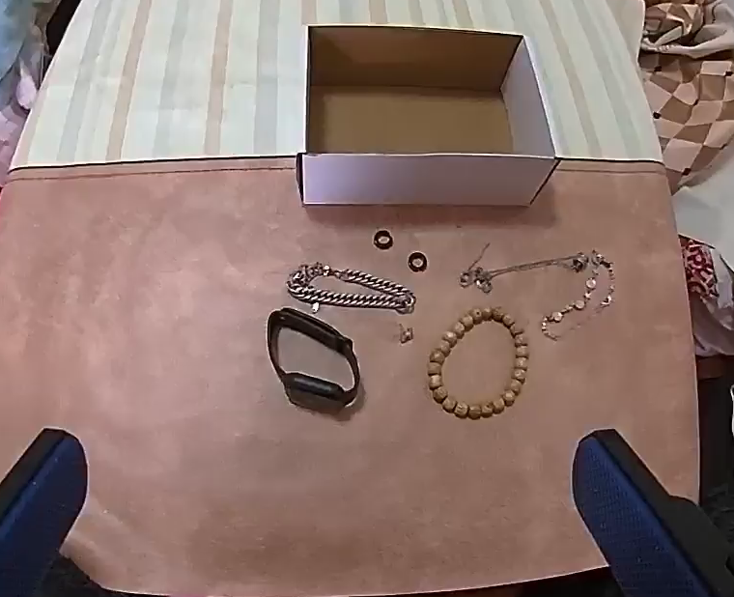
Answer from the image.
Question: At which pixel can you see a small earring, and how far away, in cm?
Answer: <405, 332>, 40.5 centimeters

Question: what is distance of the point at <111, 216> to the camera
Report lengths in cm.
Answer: 42.1

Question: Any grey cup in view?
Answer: no

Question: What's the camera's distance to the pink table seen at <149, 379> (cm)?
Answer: 38.3

